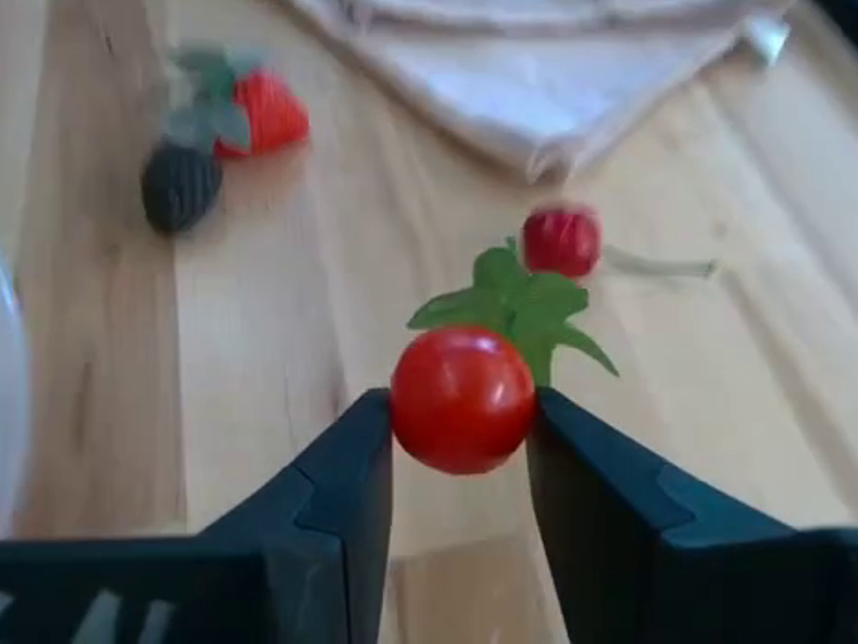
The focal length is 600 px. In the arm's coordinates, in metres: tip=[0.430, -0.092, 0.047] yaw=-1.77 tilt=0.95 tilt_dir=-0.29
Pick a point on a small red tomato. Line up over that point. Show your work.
Small red tomato: pixel (463, 400)
Spot straight below the gripper: (469, 415)
Gap right in the picture ≈ -0.004 m
Gap up in the picture ≈ -0.005 m (as if seen from straight overhead; perspective puts the point's pixel above the landing spot)
Picture right, in the arm's axes = (cos(yaw), sin(yaw)) = (cos(-1.77), sin(-1.77)) = (-0.198, -0.980)
Picture up, in the arm's axes = (-sin(yaw), cos(yaw)) = (0.980, -0.198)
Move = gap right × picture right + gap up × picture up = -0.004 × (-0.198, -0.980) + (-0.005) × (0.980, -0.198) = (-0.004, 0.005) m
Target = tip + move = (0.430, -0.092) + (-0.004, 0.005) = (0.426, -0.087) m
Length of the move = √((-0.004)² + 0.005²) = 0.006 m
Already lined up (within 0.02 m)? 0.006 < 0.02, so yes
